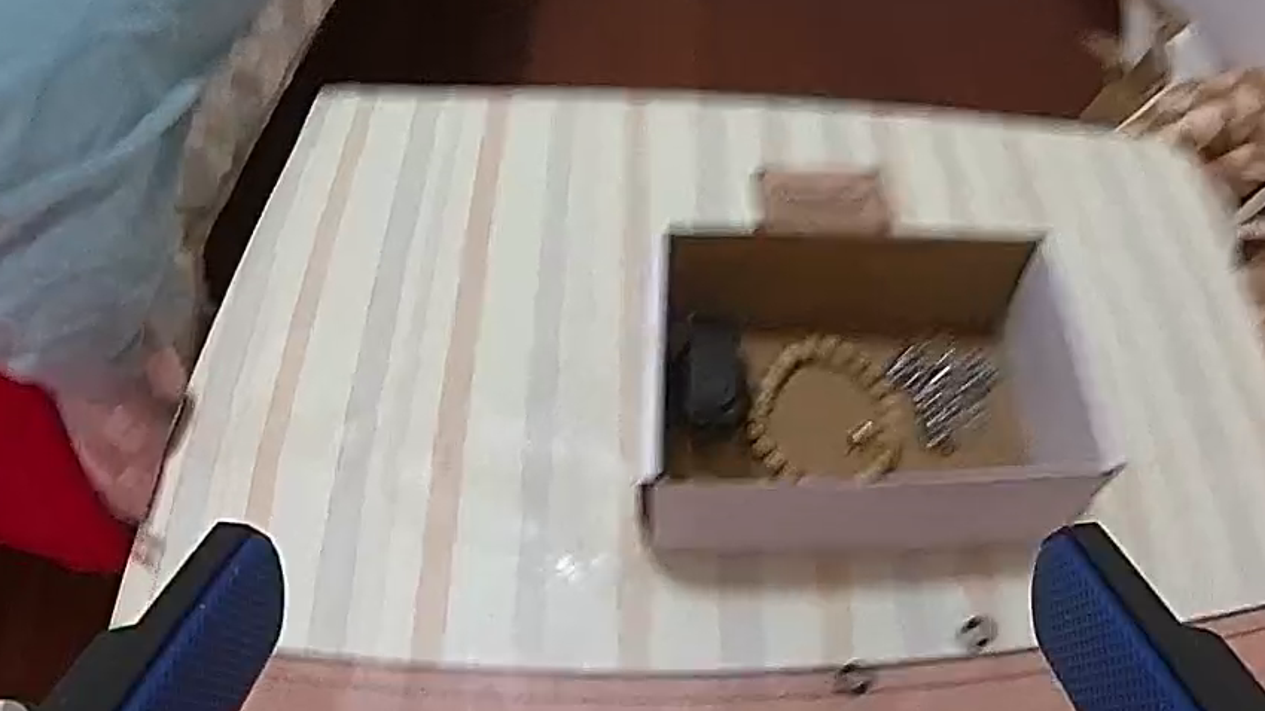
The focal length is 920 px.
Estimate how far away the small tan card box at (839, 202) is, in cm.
51.9
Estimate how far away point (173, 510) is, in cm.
36.8
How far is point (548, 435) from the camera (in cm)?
40.2
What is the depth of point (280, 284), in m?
0.456
